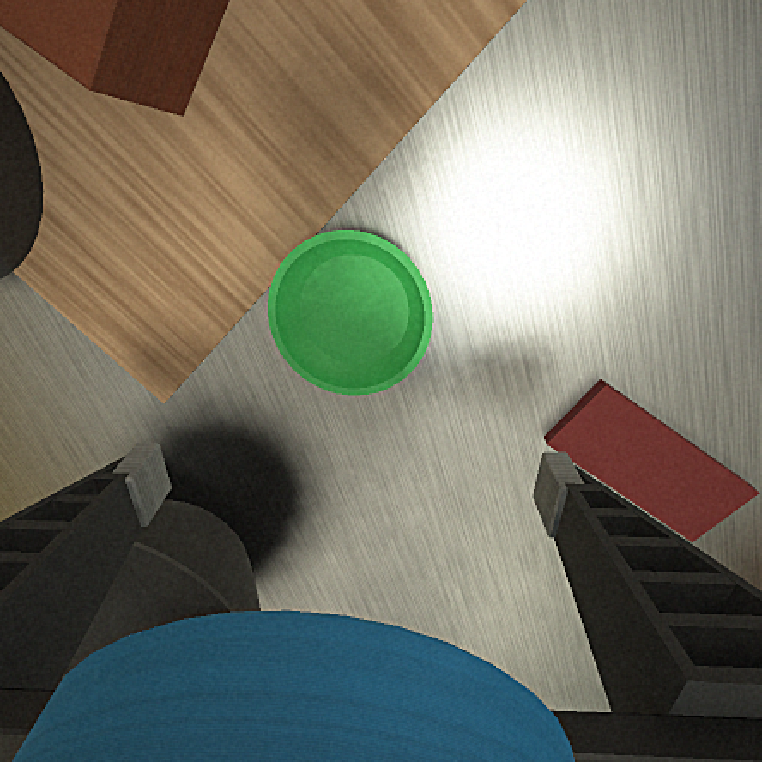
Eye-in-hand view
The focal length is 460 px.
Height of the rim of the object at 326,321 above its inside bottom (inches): 0.4 inches
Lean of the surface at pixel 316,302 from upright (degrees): 90°
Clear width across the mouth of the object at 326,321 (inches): 2.3 inches
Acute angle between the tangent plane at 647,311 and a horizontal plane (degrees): 0°
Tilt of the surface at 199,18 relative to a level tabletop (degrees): 90°
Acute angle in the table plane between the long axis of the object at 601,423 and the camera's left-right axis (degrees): 33°
